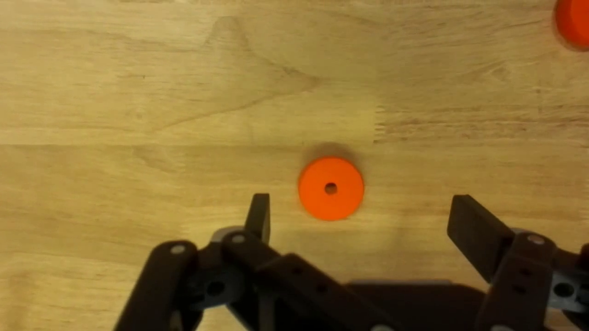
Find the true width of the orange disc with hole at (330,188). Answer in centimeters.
3.6 cm

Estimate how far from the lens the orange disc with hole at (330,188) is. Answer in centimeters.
19.2 cm

